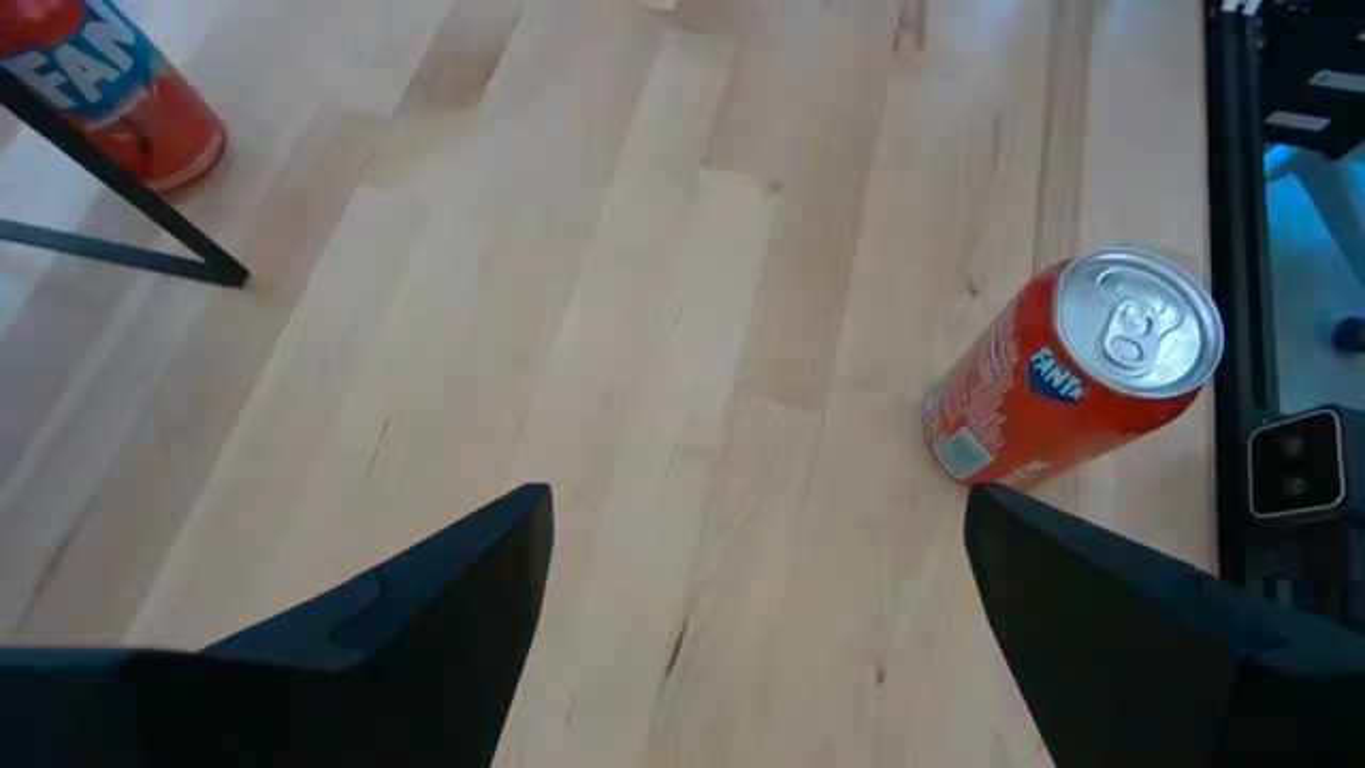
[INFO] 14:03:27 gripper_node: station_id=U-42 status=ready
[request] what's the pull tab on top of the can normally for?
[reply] It's used to open the can so you can drink from it.
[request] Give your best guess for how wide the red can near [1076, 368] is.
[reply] about 0.064 metres
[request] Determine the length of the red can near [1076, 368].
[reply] about 0.124 metres
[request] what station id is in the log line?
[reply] The station id is U-42.
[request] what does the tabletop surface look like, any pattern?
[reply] It has a light wood grain in joined strips, with a few darker streaks and knots.
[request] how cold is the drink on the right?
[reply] Can't tell from a photo.
